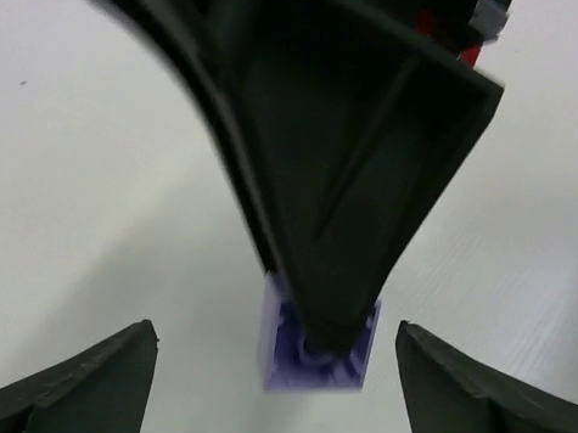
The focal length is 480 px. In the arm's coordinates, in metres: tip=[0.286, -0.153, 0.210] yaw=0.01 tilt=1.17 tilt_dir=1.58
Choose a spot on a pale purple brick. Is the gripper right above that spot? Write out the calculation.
Pale purple brick: pixel (323, 370)
Going straight down, the gripper lands at: (273, 334)
Offset right in the picture ≈ 0.015 m
Offset up in the picture ≈ -0.012 m
Picture right, in the arm's axes = (cos(yaw), sin(yaw)) = (cos(0.01), sin(0.01)) = (1.000, 0.010)
Picture up, in the arm's axes = (-sin(yaw), cos(yaw)) = (-0.010, 1.000)
Move = offset right × picture right + offset up × picture up = 0.015 × (1.000, 0.010) + (-0.012) × (-0.010, 1.000) = (0.015, -0.012) m
Goal = tip + move = (0.286, -0.153) + (0.015, -0.012) = (0.301, -0.165) m
Length of the move = √(0.015² + (-0.012)²) = 0.019 m
Lined up (within 0.02 m)? 0.019 < 0.02, so yes
